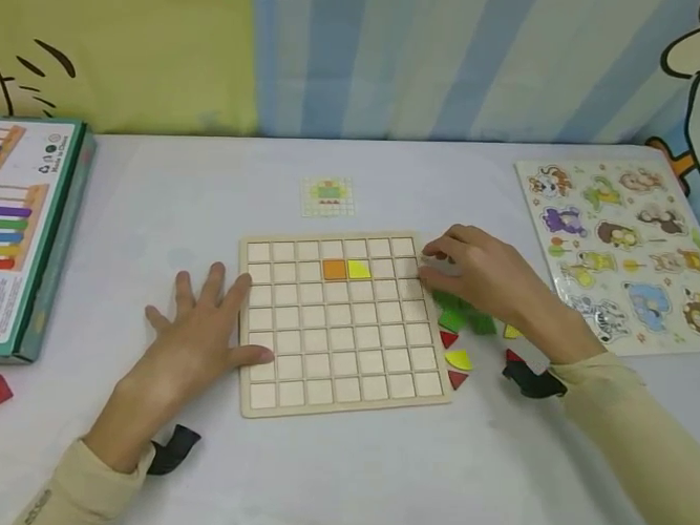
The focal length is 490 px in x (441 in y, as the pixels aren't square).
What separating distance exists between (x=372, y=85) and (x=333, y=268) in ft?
0.826

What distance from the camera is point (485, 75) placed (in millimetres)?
610

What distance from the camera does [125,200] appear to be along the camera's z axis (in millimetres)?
580

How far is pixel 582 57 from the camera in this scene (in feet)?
1.932

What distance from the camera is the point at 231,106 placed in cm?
60.9

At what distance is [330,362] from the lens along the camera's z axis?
0.543 metres

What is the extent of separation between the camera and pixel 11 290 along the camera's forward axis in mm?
471

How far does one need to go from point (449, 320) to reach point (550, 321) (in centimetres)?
13.8

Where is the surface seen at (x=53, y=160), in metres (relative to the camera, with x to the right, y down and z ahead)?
(-0.339, -0.128, 0.533)

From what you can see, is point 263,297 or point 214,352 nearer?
point 214,352

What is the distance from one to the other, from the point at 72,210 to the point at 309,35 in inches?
13.79

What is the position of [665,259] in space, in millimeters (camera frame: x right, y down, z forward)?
(408, -6, 668)

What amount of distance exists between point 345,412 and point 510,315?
0.657 feet

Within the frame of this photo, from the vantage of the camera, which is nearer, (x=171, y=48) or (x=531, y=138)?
(x=171, y=48)

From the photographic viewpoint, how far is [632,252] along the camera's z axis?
66.3cm

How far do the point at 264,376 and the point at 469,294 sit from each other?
233mm

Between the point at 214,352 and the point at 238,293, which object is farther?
the point at 238,293

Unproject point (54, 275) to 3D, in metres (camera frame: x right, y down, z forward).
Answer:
(-0.323, 0.016, 0.522)

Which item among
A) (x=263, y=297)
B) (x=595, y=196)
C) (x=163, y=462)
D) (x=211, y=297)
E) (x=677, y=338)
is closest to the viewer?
(x=163, y=462)

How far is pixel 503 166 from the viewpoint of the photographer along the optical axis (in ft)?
2.265

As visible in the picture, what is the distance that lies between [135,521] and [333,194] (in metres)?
0.430

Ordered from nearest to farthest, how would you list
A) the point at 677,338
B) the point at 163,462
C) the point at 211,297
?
1. the point at 163,462
2. the point at 211,297
3. the point at 677,338

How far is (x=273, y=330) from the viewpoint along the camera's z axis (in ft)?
1.800
